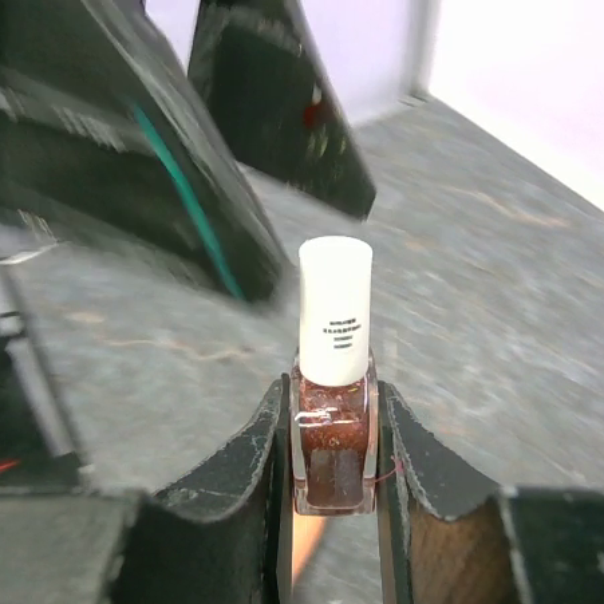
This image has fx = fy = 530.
longest side of the bottle @ column 335, row 382	6.3 cm
longest side of the white cap @ column 335, row 261	3.3 cm
the bottle @ column 335, row 382 physical width	2.0 cm
width of the white cap @ column 335, row 261 in scene	1.5 cm
the bottle @ column 335, row 382 / the white cap @ column 335, row 261 distance	2.8 cm
the bottle @ column 335, row 382 z distance from camera	11.8 cm
the white cap @ column 335, row 261 range from camera	10.5 cm
